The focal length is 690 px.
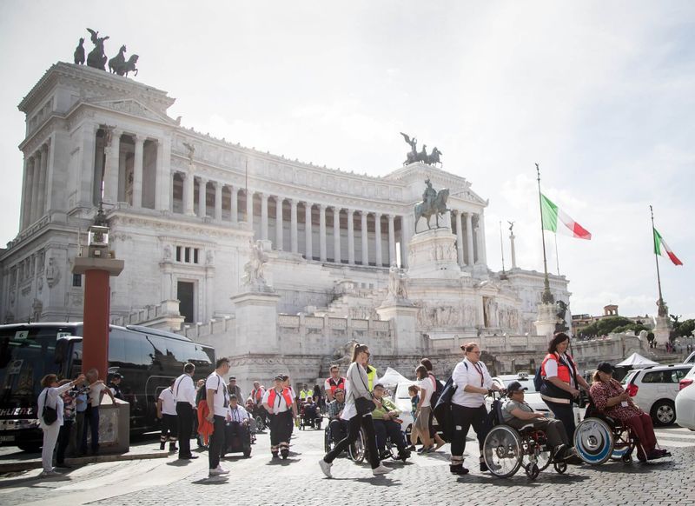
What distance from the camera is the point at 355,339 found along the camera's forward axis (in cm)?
3612

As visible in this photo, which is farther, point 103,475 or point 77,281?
point 77,281

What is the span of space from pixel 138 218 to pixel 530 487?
44.6 metres

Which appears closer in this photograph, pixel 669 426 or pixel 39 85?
pixel 669 426

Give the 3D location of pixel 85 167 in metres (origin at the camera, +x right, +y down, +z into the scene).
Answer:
(-23.24, -7.59, 60.81)

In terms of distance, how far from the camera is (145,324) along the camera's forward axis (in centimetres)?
4144

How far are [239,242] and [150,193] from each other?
16.5 m

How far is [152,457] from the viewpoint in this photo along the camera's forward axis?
14938 millimetres

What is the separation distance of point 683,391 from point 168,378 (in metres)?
14.9

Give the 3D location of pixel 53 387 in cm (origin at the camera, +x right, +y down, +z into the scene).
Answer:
(-552, 252, 1288)

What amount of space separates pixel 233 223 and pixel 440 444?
42730mm

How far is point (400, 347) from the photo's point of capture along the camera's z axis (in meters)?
37.8

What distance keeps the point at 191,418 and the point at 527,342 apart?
30082 millimetres

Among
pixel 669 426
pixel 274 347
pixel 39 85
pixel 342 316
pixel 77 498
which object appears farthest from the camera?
pixel 39 85

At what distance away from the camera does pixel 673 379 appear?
18219 millimetres

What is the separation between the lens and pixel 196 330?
38.5m

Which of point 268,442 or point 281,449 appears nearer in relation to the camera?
point 281,449

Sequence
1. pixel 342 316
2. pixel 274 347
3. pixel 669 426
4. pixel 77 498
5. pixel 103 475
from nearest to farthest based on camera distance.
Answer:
pixel 77 498 < pixel 103 475 < pixel 669 426 < pixel 274 347 < pixel 342 316

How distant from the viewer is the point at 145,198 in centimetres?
6669

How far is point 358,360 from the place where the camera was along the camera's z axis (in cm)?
1093

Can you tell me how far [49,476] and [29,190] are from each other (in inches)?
2559

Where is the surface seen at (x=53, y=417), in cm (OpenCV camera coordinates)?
(-537, 300, 1251)

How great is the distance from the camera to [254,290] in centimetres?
3341
